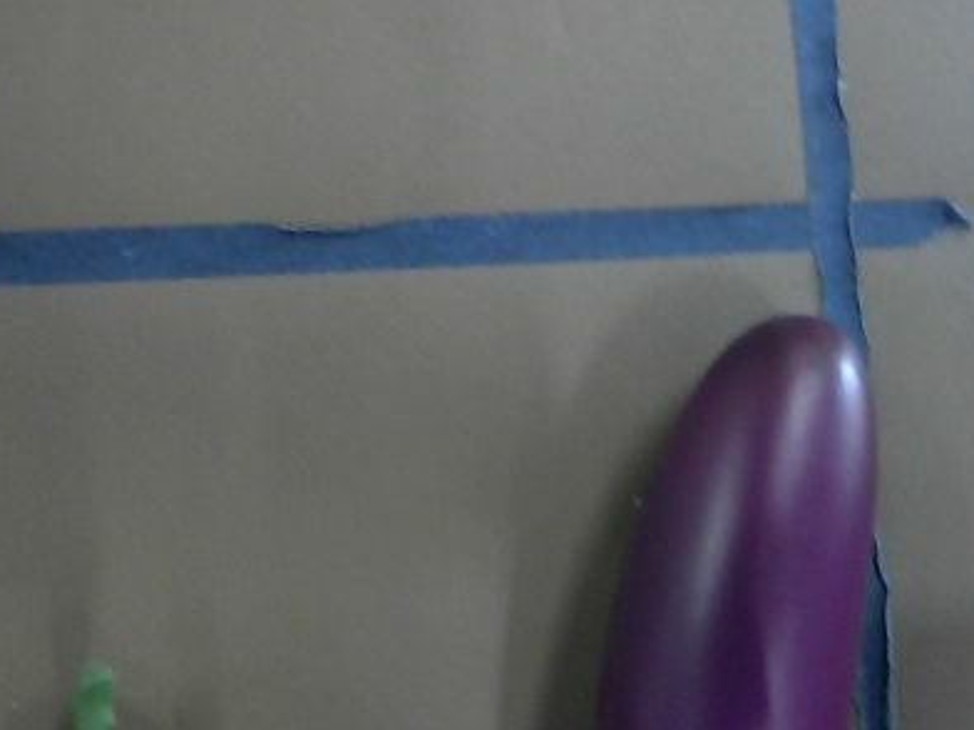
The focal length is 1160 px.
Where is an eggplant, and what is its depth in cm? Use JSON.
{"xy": [746, 569], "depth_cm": 18.6}
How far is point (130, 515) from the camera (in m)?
0.202
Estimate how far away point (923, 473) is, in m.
0.228
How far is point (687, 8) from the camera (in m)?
0.234
